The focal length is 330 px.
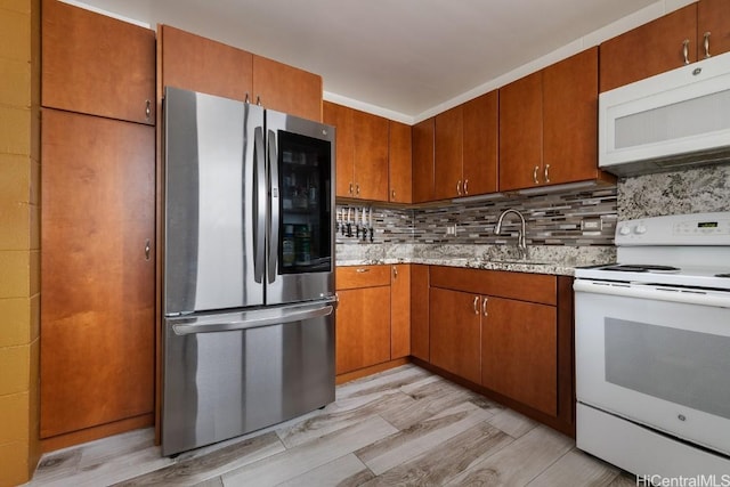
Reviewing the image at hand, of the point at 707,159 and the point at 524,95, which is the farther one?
the point at 524,95

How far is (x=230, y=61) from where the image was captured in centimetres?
189

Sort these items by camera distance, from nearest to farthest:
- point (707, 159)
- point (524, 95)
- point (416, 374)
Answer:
point (707, 159)
point (524, 95)
point (416, 374)

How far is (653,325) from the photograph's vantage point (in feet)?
4.63

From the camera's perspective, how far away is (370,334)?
258 centimetres

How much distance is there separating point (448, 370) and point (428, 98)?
2.37 metres

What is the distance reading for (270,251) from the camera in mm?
1793

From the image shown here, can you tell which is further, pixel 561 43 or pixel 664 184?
pixel 561 43

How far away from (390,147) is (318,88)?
0.95 m

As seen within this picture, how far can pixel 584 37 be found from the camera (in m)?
2.10

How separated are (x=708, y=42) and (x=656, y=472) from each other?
189 centimetres

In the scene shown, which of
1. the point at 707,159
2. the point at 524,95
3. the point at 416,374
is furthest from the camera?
the point at 416,374

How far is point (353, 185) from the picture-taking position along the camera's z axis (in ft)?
8.96

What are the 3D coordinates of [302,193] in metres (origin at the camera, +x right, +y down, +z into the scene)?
(-0.37, -0.30, 1.95)

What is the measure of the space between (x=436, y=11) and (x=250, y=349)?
214cm

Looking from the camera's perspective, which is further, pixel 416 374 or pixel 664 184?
pixel 416 374

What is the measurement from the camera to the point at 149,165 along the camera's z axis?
6.16 feet

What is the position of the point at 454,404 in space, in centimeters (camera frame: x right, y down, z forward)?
(59, 107, 217)

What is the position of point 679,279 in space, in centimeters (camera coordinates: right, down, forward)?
(128, 15, 134)

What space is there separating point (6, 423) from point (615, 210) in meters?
3.30

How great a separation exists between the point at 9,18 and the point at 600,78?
2.85m

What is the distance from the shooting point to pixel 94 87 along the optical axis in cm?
172

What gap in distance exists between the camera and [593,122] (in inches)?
72.9
